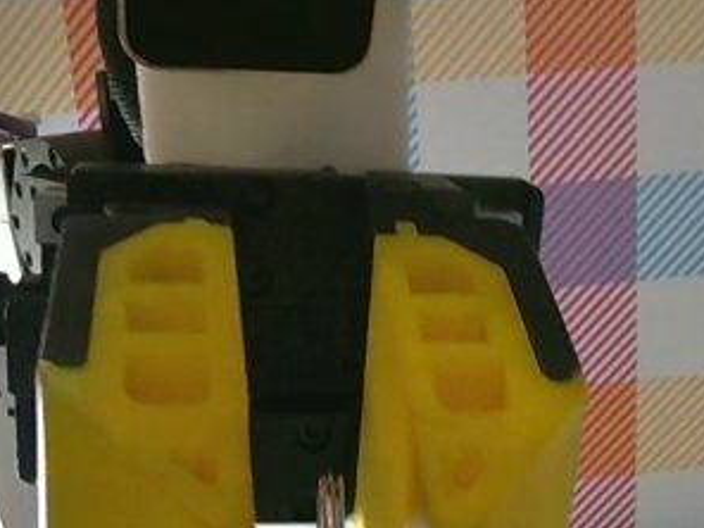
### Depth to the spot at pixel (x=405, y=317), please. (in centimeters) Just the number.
13.4

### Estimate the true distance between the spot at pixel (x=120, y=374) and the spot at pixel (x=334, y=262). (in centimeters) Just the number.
6.1

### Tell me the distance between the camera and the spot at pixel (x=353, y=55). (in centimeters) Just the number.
16.5

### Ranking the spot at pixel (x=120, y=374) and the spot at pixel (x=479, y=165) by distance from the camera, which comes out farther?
spot at pixel (x=479, y=165)

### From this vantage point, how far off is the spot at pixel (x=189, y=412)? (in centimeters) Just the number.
11.1

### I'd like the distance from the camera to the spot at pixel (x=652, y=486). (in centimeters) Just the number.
82.4

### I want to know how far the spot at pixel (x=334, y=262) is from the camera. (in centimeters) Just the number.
16.8

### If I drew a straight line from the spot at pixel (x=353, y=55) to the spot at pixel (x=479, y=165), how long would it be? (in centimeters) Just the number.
58.7

